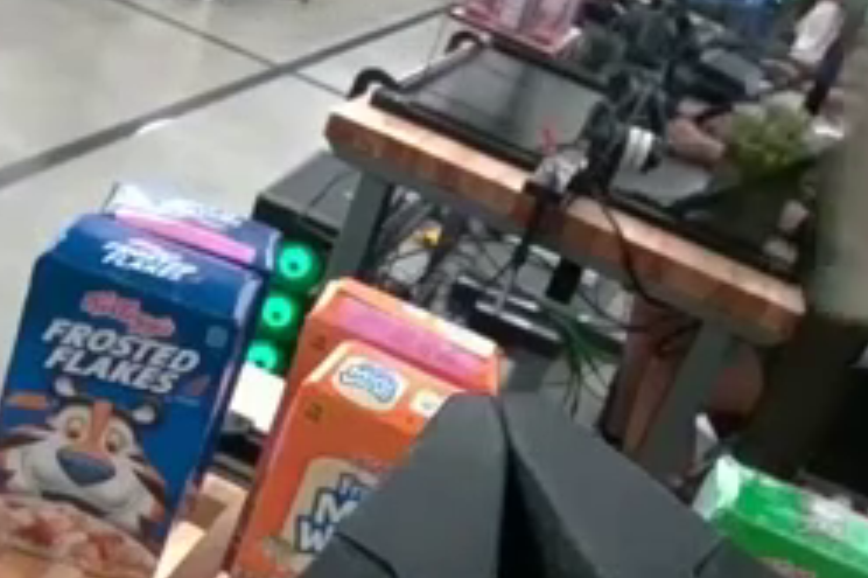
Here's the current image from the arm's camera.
Prompt: is the blue cereal box at (141, 306) over 3 cm wide
Response: yes

Prompt: How long is the blue cereal box at (141, 306), measured along its longest visible side?
Response: 12.9 cm

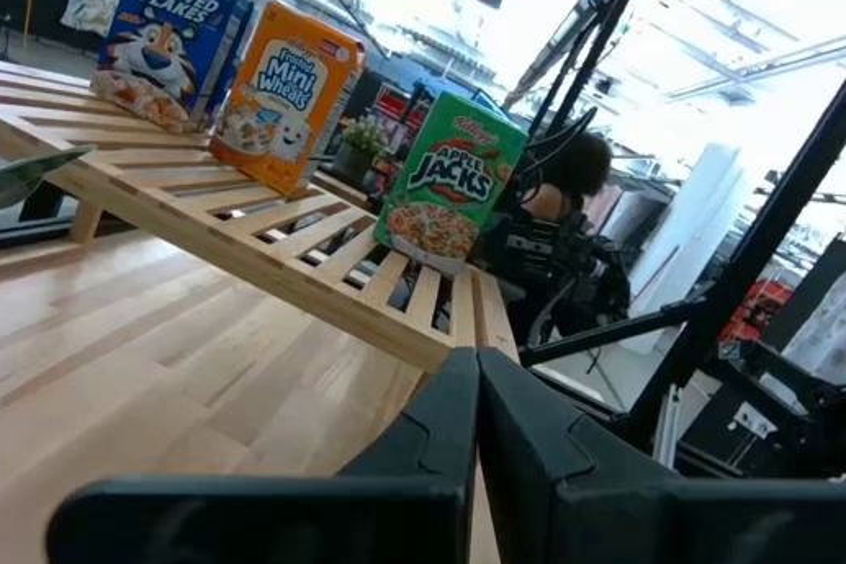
Prompt: is the green cereal box at (467, 147) over 10 cm wide
Response: no

Prompt: How long is the green cereal box at (467, 147), measured along its longest visible side?
Response: 12.1 cm

